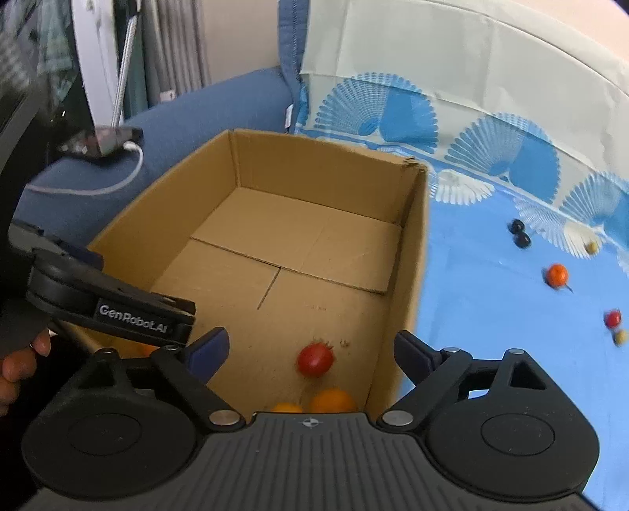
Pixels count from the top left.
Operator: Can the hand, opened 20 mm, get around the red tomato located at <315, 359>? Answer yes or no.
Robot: no
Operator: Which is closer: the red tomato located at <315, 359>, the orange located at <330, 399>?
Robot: the orange
